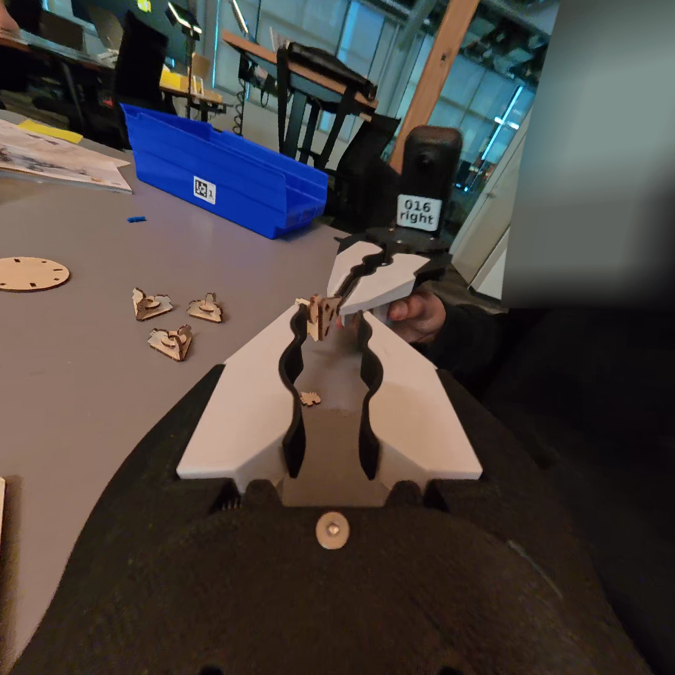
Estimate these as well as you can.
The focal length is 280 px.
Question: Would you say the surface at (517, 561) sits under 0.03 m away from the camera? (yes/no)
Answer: No.

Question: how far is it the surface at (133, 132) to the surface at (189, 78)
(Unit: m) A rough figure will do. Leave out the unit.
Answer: 3.49

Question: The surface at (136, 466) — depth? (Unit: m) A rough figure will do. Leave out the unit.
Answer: 0.06

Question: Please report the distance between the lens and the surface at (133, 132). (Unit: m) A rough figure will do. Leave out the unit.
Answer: 0.45

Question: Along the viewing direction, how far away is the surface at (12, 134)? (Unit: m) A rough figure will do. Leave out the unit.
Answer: 0.46

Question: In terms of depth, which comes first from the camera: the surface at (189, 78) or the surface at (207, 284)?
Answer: surface at (207, 284)

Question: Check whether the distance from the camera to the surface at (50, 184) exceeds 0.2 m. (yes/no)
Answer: Yes.

